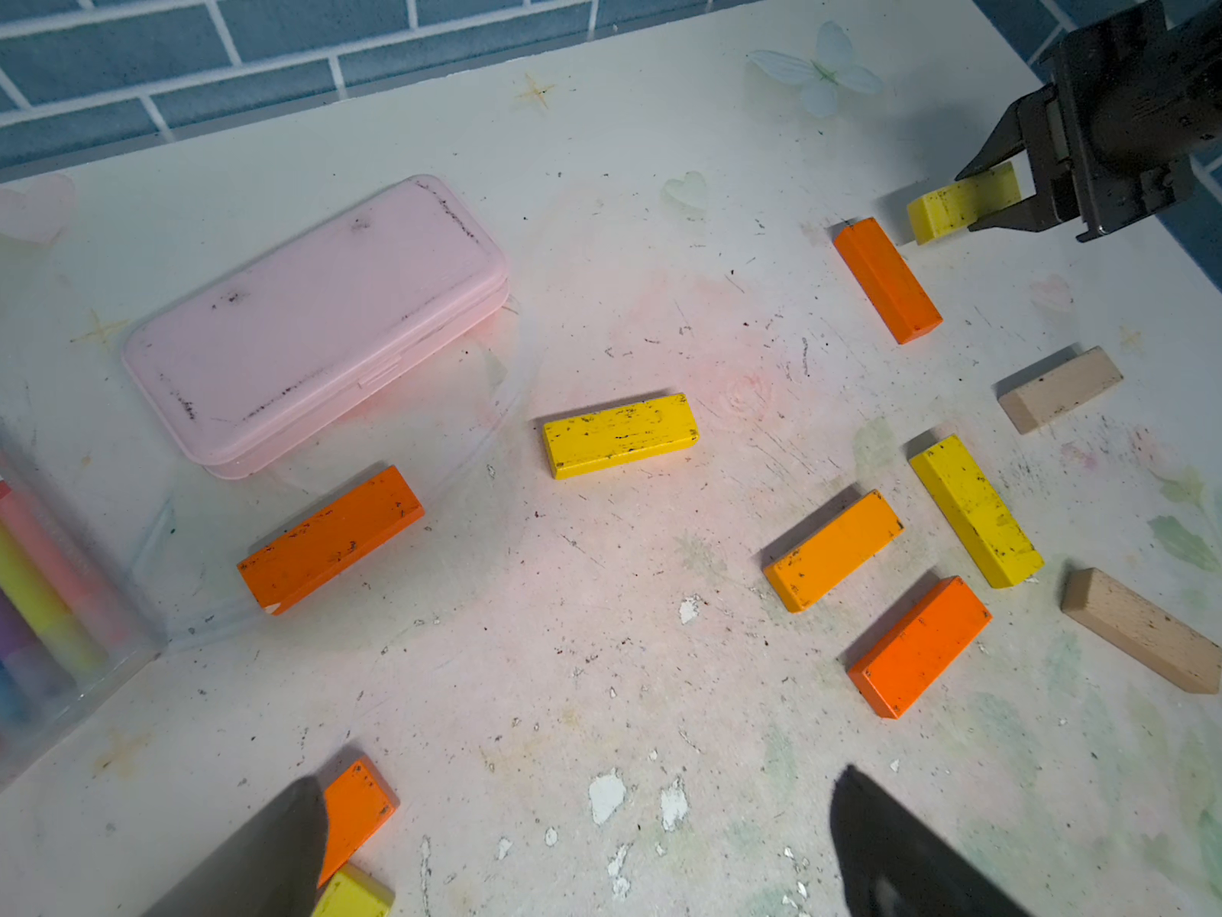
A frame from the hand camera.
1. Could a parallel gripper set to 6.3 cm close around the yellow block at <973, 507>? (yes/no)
Yes
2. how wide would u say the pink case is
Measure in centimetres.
About 9.2 cm across.
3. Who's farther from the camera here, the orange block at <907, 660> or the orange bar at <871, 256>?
I think the orange bar.
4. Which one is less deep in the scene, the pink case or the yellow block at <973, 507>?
The pink case, by the look of it.
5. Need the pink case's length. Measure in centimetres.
Approximately 19.3 cm.
